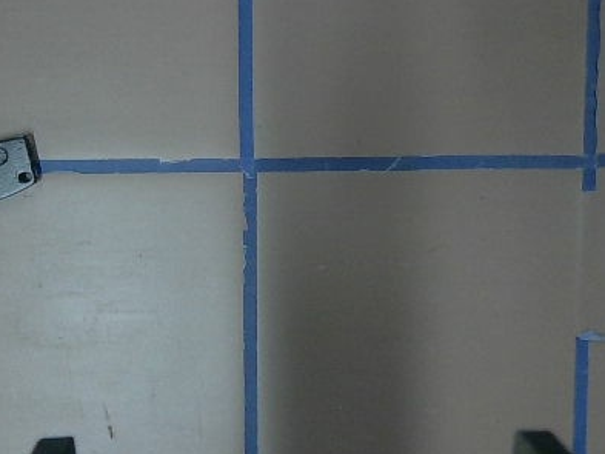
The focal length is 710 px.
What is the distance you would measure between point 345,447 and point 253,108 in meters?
0.256

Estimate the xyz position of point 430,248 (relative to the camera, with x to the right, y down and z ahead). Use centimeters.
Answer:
(9.1, 1.5, 52.4)

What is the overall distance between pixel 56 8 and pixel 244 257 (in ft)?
0.723

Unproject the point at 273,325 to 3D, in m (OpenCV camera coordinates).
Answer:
(-0.022, 0.071, 0.521)

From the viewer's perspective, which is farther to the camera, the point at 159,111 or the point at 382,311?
the point at 382,311

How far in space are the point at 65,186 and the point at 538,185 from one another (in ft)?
1.105

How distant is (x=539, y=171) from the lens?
525mm

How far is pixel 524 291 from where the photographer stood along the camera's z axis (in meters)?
0.534

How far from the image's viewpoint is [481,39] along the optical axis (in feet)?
1.672

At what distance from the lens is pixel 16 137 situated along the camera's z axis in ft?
1.578

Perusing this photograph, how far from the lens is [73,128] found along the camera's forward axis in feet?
1.611

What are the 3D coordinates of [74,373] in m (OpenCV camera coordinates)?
(-0.166, 0.107, 0.513)

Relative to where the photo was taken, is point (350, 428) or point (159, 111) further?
point (350, 428)

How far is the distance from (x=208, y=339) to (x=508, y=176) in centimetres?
24.5

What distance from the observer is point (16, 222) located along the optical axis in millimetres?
495

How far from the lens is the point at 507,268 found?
0.531 metres

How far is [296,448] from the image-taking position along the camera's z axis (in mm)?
534

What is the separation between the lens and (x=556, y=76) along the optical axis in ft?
1.698

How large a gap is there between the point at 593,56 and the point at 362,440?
321mm

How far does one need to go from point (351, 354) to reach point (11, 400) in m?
0.250
